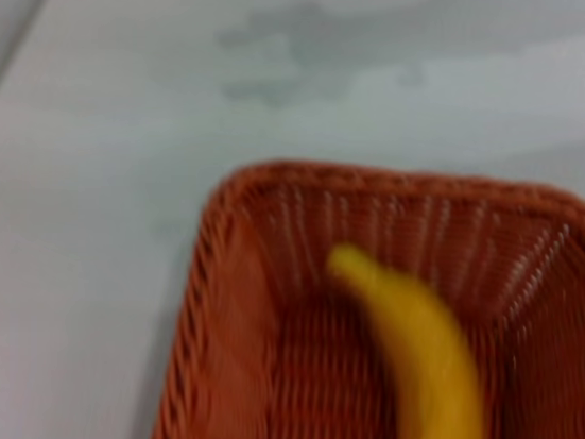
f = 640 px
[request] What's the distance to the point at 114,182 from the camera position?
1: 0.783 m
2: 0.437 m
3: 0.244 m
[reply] 2
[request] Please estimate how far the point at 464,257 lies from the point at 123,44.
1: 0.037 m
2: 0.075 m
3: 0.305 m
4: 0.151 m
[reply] 3
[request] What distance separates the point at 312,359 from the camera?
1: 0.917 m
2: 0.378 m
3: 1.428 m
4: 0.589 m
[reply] 2
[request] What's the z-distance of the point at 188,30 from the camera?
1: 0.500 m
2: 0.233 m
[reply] 1
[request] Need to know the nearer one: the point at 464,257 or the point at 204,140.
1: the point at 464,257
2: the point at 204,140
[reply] 1
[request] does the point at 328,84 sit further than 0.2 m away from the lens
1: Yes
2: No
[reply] 1
